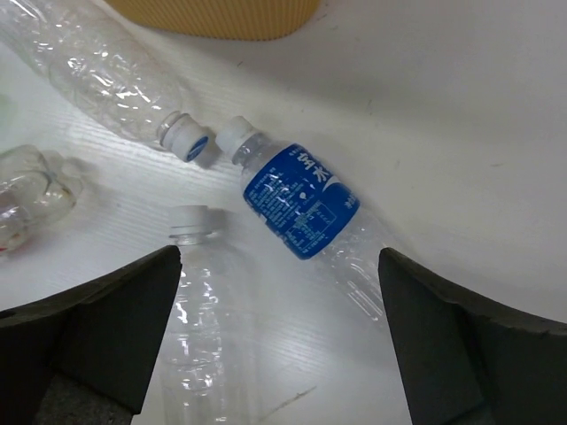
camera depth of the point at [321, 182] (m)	0.239
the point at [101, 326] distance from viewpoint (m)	0.089
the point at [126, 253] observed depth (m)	0.301
